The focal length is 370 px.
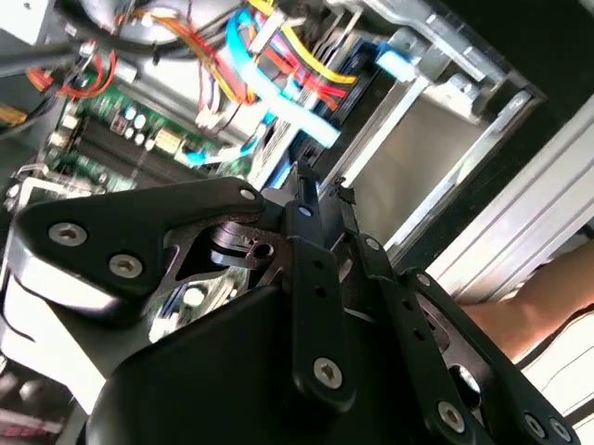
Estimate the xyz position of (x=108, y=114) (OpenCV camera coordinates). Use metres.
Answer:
(-0.159, -0.090, 0.309)

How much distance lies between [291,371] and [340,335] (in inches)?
0.62

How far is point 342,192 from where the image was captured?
0.154 meters

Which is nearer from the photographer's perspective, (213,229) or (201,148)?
(213,229)

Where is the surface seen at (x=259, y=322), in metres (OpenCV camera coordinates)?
(-0.008, 0.021, 0.077)

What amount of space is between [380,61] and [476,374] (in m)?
0.135

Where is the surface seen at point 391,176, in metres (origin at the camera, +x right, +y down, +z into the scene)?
(0.077, -0.035, 0.295)

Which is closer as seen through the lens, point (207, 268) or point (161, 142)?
point (207, 268)

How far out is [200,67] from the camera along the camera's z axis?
0.991ft

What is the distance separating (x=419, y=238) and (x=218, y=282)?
260 millimetres

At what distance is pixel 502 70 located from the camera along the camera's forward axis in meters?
0.165

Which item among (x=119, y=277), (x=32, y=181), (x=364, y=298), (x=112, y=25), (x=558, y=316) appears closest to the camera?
(x=119, y=277)

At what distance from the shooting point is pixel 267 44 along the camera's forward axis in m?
0.159

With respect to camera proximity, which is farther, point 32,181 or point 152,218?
point 32,181

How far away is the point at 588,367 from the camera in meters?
0.540

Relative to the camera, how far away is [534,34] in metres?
0.153

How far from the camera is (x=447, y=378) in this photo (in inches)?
2.99

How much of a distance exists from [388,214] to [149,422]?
0.241m

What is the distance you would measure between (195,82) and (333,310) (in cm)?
28.9

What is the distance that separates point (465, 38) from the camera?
157 mm

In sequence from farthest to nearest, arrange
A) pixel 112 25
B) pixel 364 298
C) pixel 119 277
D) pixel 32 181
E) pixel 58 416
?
pixel 32 181
pixel 58 416
pixel 112 25
pixel 364 298
pixel 119 277

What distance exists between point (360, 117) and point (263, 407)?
15.6 cm

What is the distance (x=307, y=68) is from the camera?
17.0 cm
